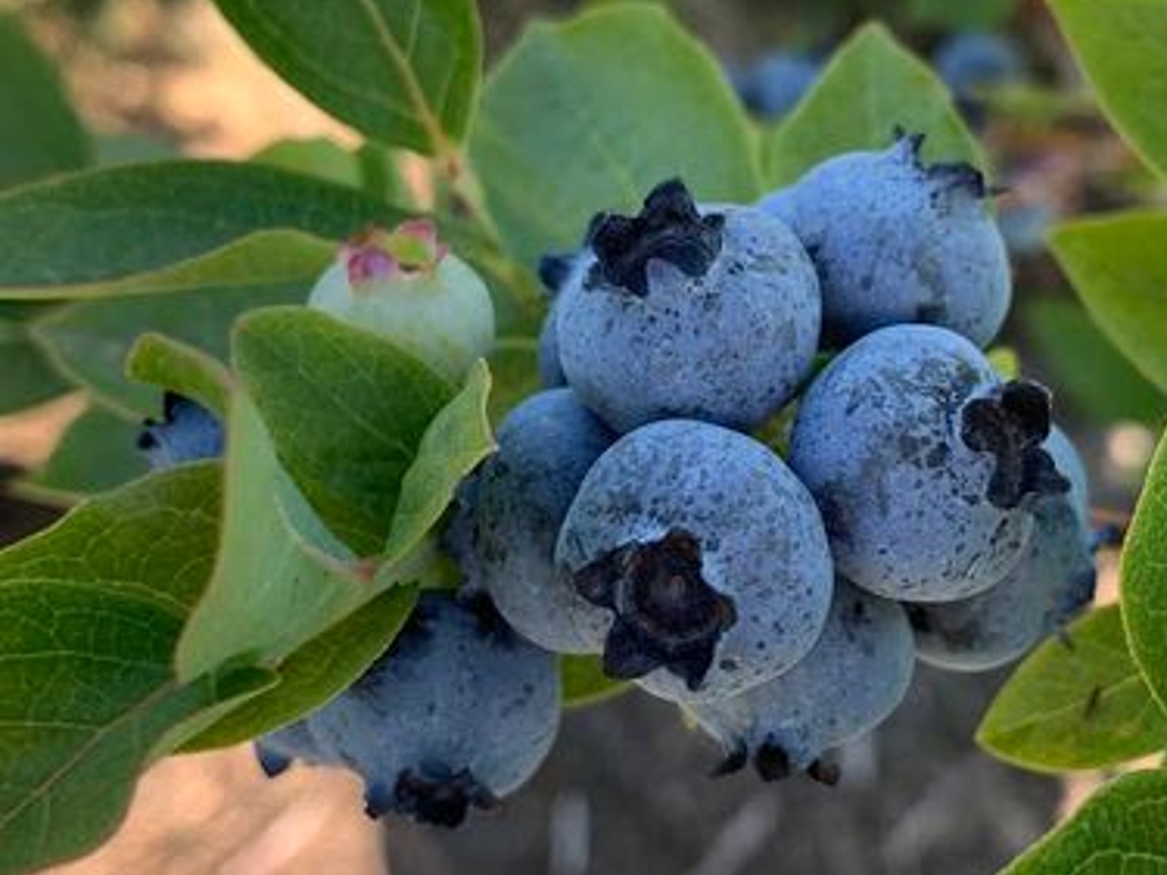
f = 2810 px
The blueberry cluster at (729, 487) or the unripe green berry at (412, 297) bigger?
the blueberry cluster

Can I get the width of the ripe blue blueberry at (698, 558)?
0.6in

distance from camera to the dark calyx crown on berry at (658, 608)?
6.1in

